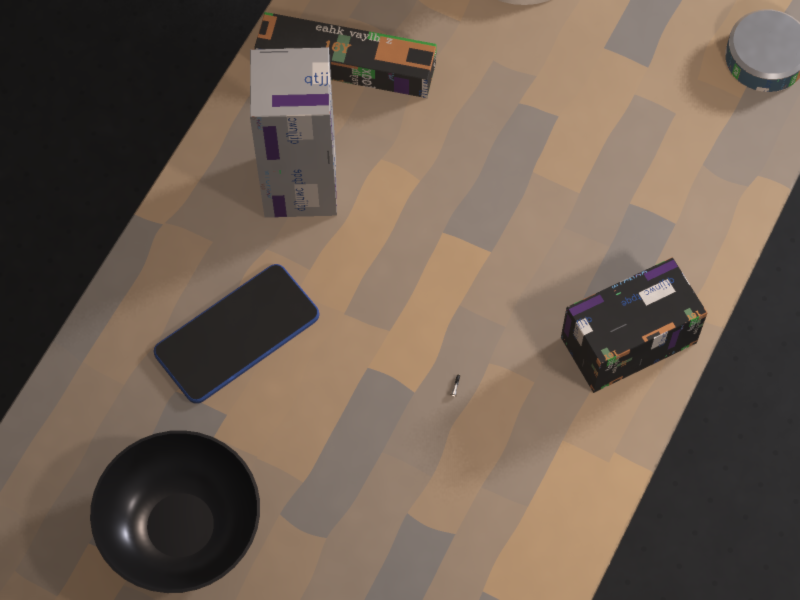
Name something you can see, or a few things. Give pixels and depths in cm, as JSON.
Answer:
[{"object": "box", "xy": [633, 324], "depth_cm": 182.4}, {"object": "can", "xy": [765, 50], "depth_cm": 199.6}]

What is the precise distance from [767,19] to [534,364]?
45.4cm

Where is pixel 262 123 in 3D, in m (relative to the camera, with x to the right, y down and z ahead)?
(-0.127, -0.164, 1.779)

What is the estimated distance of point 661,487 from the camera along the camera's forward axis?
2491 millimetres

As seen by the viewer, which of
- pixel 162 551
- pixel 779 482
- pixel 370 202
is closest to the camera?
pixel 162 551

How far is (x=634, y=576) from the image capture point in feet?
8.01

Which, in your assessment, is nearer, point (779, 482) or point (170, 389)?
point (170, 389)

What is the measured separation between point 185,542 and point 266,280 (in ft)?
0.92

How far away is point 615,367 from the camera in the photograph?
1.84 metres

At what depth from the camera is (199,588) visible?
1.75 meters

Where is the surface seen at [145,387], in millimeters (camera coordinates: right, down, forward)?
(-249, 86, 1879)

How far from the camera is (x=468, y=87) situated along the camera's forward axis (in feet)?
6.62

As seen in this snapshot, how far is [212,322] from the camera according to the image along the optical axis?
1899 mm

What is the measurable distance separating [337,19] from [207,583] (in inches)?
25.41

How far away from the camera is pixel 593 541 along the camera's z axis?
1.81 metres

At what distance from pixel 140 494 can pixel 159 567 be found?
7.4cm

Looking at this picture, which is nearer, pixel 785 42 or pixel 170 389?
pixel 170 389

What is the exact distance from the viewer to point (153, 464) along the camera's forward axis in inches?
71.87
